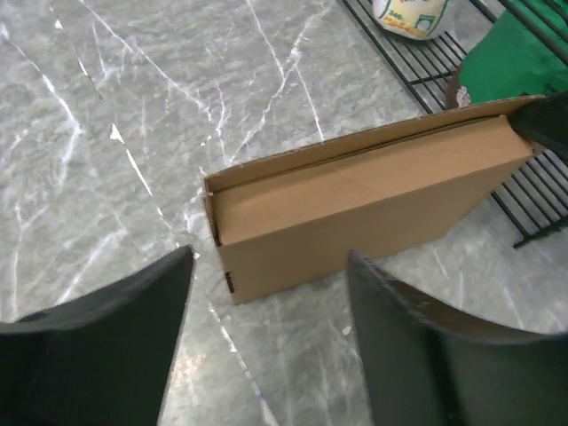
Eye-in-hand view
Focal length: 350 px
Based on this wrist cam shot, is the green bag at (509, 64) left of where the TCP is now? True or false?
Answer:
false
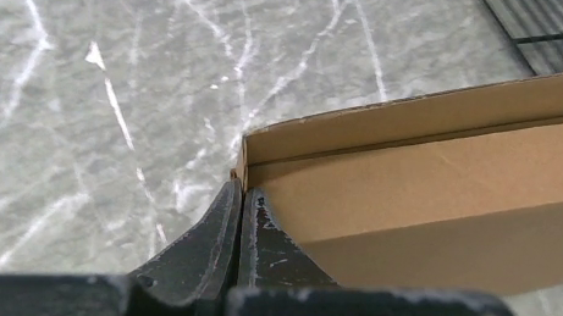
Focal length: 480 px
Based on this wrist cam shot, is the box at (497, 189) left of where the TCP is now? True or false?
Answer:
false
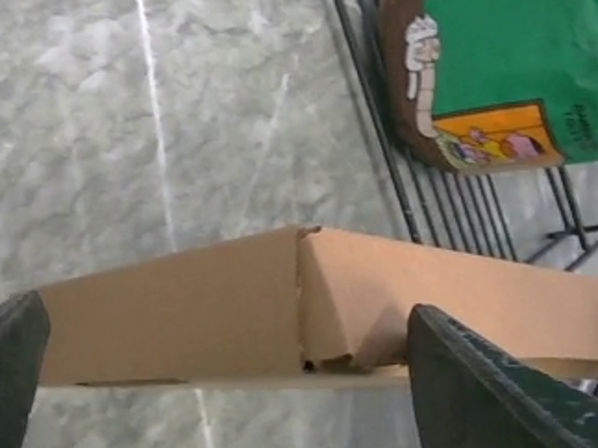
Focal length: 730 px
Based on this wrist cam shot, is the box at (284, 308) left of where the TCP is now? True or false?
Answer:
false
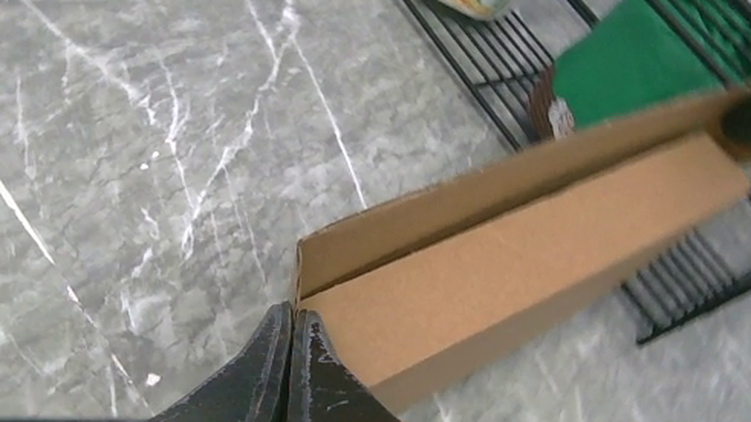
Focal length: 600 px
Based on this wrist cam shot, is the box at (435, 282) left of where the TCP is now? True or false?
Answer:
false
